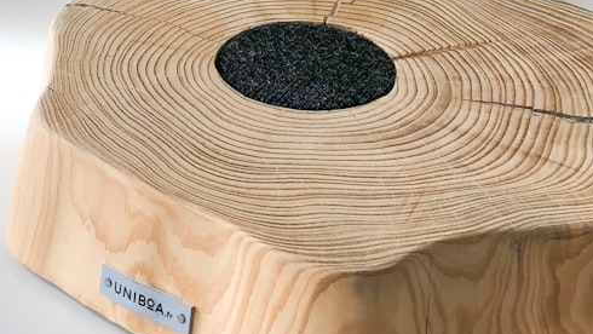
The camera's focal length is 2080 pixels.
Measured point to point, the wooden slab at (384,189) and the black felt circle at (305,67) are 3.1 inches apart.
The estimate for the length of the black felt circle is 2.4 inches.
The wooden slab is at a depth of 25.4 inches.
